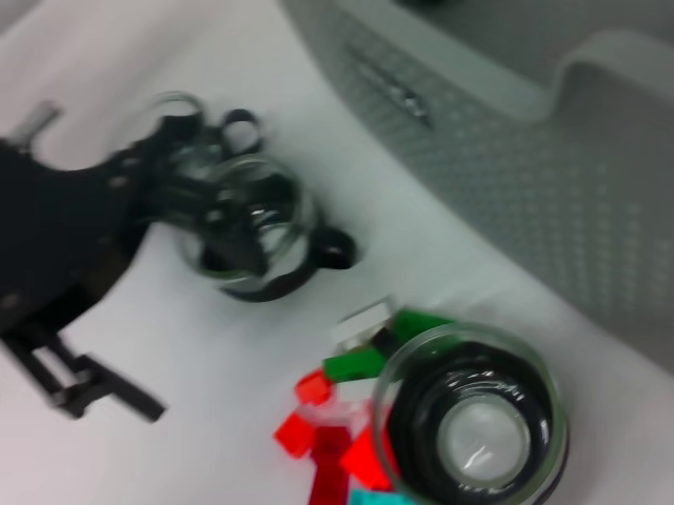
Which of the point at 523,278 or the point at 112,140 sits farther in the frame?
the point at 112,140

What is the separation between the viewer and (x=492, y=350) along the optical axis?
275 mm

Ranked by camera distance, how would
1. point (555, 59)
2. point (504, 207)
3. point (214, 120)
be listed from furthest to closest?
point (214, 120), point (555, 59), point (504, 207)

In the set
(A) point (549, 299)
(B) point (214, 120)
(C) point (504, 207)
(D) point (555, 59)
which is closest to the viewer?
(C) point (504, 207)

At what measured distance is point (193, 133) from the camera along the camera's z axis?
15.39 inches

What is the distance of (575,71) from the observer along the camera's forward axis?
0.130m

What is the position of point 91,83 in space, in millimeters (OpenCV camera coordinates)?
(-201, -138, 514)

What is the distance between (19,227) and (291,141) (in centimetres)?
21.9

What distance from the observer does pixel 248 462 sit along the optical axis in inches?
12.59

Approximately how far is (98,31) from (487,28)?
336mm

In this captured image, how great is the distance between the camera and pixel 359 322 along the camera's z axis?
1.046ft

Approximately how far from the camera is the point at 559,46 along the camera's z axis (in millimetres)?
364

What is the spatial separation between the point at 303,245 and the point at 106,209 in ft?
0.416

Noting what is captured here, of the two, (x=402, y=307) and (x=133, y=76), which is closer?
(x=402, y=307)

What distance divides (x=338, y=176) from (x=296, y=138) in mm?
46

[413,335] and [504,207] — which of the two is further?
[413,335]

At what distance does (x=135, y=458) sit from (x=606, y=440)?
0.773ft

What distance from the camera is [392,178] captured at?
36.5 centimetres

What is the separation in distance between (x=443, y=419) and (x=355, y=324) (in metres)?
0.063

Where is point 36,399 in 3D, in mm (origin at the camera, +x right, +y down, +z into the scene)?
(-185, 86, 388)

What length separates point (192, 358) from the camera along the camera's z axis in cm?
36.1

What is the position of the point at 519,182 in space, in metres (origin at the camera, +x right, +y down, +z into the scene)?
(0.060, -0.025, 0.218)

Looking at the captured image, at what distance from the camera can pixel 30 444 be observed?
37.4 centimetres
